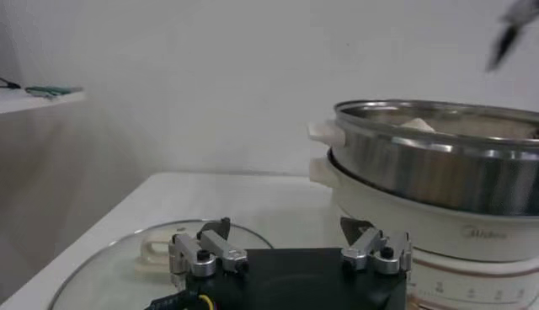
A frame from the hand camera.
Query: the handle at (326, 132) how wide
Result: About 4.6 centimeters.
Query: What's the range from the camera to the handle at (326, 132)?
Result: About 35.9 centimeters.
